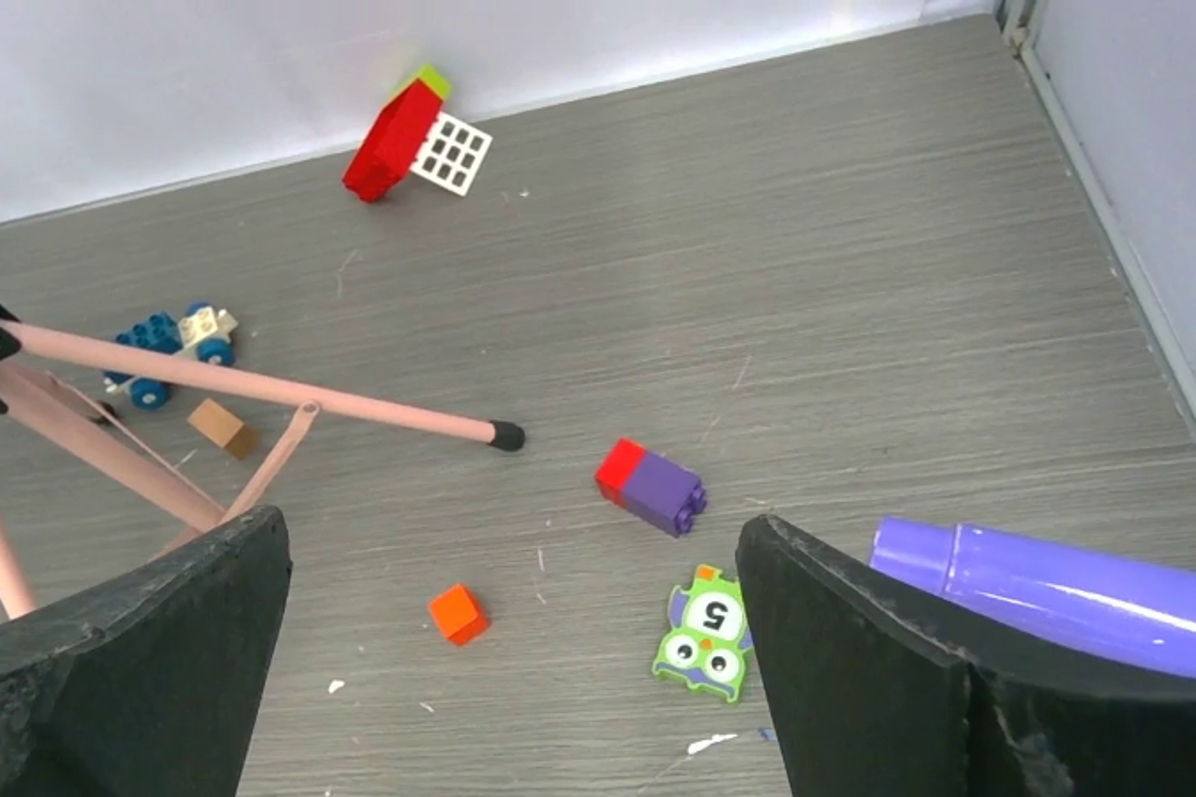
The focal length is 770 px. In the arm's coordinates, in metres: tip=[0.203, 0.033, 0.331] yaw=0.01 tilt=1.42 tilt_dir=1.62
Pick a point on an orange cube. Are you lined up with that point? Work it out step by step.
Orange cube: at (458, 614)
Where the gripper would land, going straight down: (673, 764)
Gap right in the picture ≈ -0.119 m
Gap up in the picture ≈ 0.086 m
Picture right, in the arm's axes = (cos(yaw), sin(yaw)) = (cos(0.01), sin(0.01)) = (1.000, 0.010)
Picture up, in the arm's axes = (-sin(yaw), cos(yaw)) = (-0.010, 1.000)
Move = gap right * picture right + gap up * picture up = -0.119 * (1.000, 0.010) + 0.086 * (-0.010, 1.000) = (-0.120, 0.085) m
Goal = tip + move = (0.203, 0.033) + (-0.120, 0.085) = (0.083, 0.118) m
Length of the move = sqrt((-0.120)^2 + 0.085^2) = 0.147 m
Lined up (within 0.02 m)? 0.147 >= 0.02, so no
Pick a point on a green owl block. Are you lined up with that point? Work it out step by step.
Green owl block: at (703, 637)
Where the gripper would land, going straight down: (673, 764)
Gap right in the picture ≈ 0.025 m
Gap up in the picture ≈ 0.063 m
Picture right, in the arm's axes = (cos(yaw), sin(yaw)) = (cos(0.01), sin(0.01)) = (1.000, 0.010)
Picture up, in the arm's axes = (-sin(yaw), cos(yaw)) = (-0.010, 1.000)
Move = gap right * picture right + gap up * picture up = 0.025 * (1.000, 0.010) + 0.063 * (-0.010, 1.000) = (0.024, 0.063) m
Goal = tip + move = (0.203, 0.033) + (0.024, 0.063) = (0.227, 0.096) m
Length of the move = sqrt(0.024^2 + 0.063^2) = 0.067 m
Lined up (within 0.02 m)? 0.067 >= 0.02, so no
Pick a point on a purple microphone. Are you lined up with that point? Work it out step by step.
Purple microphone: at (1100, 596)
Where the gripper would land, going straight down: (673, 764)
Gap right in the picture ≈ 0.133 m
Gap up in the picture ≈ 0.005 m
Picture right, in the arm's axes = (cos(yaw), sin(yaw)) = (cos(0.01), sin(0.01)) = (1.000, 0.010)
Picture up, in the arm's axes = (-sin(yaw), cos(yaw)) = (-0.010, 1.000)
Move = gap right * picture right + gap up * picture up = 0.133 * (1.000, 0.010) + 0.005 * (-0.010, 1.000) = (0.133, 0.006) m
Goal = tip + move = (0.203, 0.033) + (0.133, 0.006) = (0.336, 0.039) m
Length of the move = sqrt(0.133^2 + 0.006^2) = 0.133 m
Lined up (within 0.02 m)? 0.133 >= 0.02, so no
